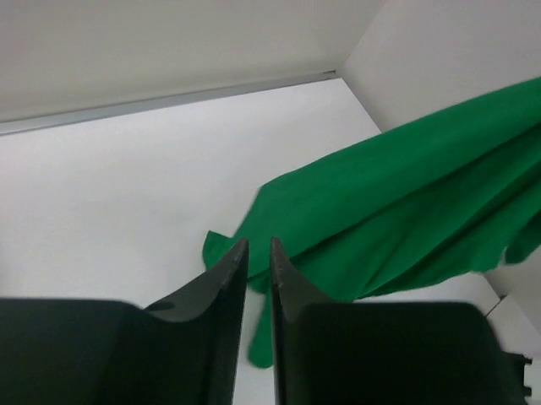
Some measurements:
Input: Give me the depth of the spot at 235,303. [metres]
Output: 0.10 m
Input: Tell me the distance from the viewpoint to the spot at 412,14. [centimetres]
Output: 75 cm
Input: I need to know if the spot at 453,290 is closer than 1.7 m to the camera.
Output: Yes
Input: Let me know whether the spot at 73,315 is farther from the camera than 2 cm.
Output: Yes
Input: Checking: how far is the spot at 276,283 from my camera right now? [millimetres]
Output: 93 mm
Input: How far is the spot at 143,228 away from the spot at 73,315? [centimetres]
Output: 56 cm
